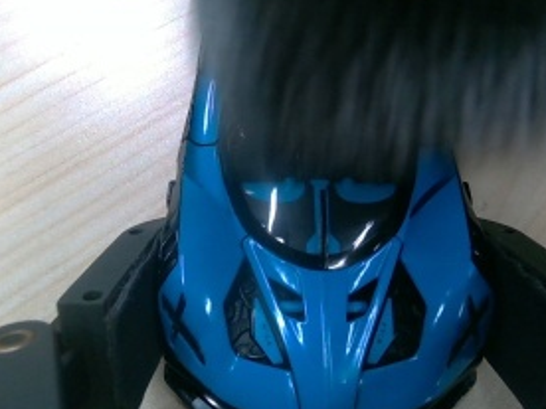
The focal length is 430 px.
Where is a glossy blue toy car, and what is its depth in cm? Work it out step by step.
Pixel: (325, 307)
Endpoints: (161, 241), (488, 330)
Size in the image = sqrt((488 - 161)**2 + (330 - 241)**2) = 339 px
Physical size ~ 6.0 cm
Distance from the camera = focal length * physical size / size in the image = 430 * 6.0 / 339 = 7.6 cm
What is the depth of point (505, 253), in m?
0.076
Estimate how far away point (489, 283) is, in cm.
7.6
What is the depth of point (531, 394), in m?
0.069
